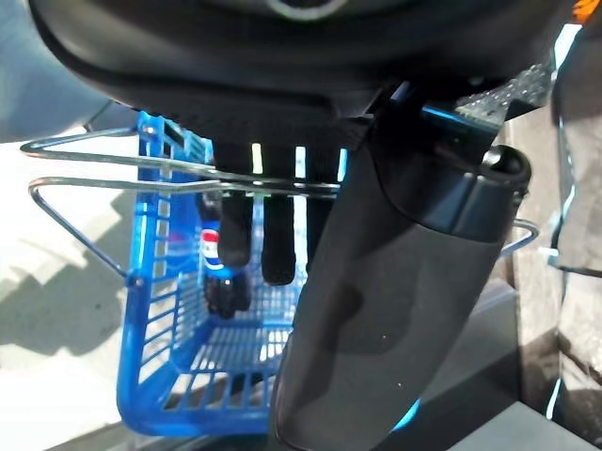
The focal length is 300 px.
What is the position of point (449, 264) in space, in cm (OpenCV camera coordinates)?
(3.3, 1.1, 7.2)

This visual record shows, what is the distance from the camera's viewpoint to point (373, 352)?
83 millimetres

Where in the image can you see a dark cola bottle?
[221, 272]

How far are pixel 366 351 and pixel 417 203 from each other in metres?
0.04

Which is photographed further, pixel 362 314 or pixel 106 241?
pixel 106 241

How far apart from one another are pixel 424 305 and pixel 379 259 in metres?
0.02

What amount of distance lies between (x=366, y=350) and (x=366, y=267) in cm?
2.6

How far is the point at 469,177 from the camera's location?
0.06 meters

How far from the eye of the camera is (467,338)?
2.214 feet

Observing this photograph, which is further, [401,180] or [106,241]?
[106,241]

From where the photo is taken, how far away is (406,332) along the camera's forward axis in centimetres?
8.0

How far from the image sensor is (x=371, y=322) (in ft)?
0.26

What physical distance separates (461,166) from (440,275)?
27 mm

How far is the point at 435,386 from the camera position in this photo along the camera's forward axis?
649mm

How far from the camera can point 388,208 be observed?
2.76 inches

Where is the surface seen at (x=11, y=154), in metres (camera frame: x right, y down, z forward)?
(-0.486, -0.106, 0.488)

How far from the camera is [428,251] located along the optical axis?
71 millimetres
